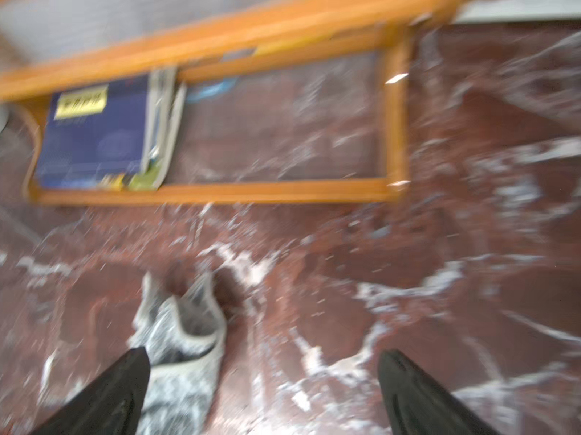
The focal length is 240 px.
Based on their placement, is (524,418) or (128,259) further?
(128,259)

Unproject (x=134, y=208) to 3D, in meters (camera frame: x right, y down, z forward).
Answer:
(-0.215, -0.012, 0.314)

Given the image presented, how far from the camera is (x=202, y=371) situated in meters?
0.21

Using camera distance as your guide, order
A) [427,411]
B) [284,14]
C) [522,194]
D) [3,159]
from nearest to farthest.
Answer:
[427,411], [284,14], [522,194], [3,159]

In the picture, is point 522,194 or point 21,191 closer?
point 522,194

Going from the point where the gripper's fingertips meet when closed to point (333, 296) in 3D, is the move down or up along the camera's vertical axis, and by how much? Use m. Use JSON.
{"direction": "down", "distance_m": 0.021}

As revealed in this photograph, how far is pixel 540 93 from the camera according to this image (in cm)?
26.4

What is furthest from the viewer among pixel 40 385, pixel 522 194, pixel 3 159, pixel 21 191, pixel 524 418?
pixel 3 159

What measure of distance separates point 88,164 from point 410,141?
0.39 metres

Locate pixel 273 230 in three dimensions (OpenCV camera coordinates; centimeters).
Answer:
(-2.0, 1.3, 27.1)

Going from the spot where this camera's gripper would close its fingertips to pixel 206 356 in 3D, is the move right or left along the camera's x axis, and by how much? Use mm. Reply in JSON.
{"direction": "left", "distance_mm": 63}

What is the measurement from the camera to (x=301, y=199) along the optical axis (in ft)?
0.84

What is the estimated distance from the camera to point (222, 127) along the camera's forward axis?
1.052ft

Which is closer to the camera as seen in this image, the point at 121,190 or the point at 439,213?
the point at 439,213

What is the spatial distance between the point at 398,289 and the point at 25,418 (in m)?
0.45

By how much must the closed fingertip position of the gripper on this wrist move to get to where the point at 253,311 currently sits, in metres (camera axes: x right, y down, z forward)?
(-0.029, 0.040, 0.157)

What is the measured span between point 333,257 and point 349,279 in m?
0.02

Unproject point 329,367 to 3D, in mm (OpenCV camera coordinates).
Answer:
(34, 128, 228)

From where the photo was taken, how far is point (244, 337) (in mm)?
246

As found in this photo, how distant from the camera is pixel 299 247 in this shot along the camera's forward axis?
262mm

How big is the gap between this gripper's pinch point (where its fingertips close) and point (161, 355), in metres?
0.16

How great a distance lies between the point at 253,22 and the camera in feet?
0.46

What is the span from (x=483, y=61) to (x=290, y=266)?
285mm

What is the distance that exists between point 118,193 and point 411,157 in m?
0.35

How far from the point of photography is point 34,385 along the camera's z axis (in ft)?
0.88

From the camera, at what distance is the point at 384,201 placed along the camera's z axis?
261 mm

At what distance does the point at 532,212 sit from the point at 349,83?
0.691 feet
